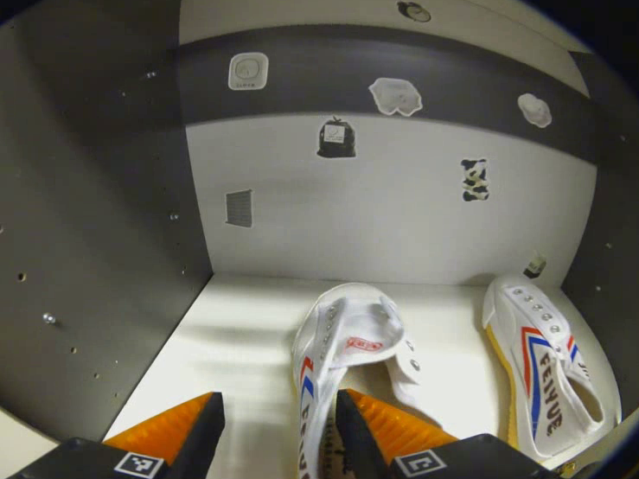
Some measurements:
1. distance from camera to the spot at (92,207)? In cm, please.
13.6
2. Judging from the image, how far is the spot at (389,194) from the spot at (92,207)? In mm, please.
257
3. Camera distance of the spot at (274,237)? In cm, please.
30.4
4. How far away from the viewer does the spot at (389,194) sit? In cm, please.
27.1
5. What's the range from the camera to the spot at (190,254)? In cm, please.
27.6
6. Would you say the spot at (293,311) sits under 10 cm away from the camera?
no
